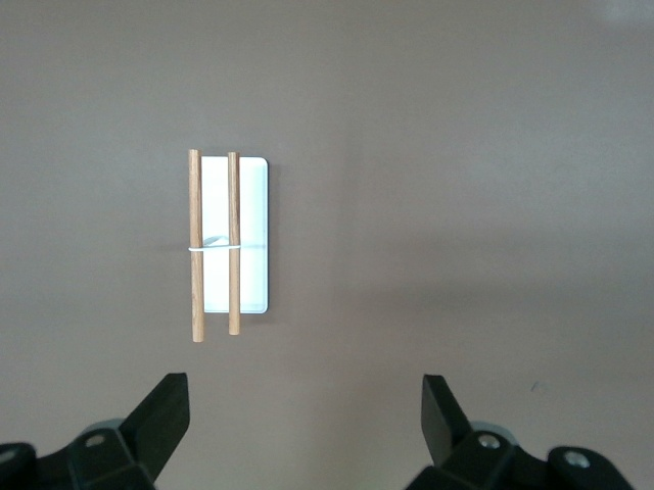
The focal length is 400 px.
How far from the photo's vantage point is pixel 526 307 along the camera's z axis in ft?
2.118

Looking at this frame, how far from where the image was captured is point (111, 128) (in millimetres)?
593

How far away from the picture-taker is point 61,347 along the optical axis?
63.3cm

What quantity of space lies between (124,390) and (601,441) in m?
0.815

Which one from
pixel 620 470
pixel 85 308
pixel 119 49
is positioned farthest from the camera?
pixel 620 470

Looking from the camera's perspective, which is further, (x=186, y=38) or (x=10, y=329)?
(x=10, y=329)

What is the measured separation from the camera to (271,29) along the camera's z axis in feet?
1.906

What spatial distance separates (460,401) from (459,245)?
26.6 cm

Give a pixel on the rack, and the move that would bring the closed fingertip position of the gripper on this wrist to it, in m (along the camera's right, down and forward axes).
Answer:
[254, 235], offset (-0.105, -0.084, 0.446)

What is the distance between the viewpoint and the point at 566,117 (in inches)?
23.96

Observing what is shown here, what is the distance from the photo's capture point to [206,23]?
22.75 inches

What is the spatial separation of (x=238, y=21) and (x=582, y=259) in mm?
652

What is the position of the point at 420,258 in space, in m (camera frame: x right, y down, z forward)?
(0.144, 0.015, 0.630)

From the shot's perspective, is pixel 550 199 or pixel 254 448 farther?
pixel 254 448

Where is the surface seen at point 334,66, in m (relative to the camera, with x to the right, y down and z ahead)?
(0.007, -0.273, 0.590)

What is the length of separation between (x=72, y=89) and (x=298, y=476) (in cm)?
71.4

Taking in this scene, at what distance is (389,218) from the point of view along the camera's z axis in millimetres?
621

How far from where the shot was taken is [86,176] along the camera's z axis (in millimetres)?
601
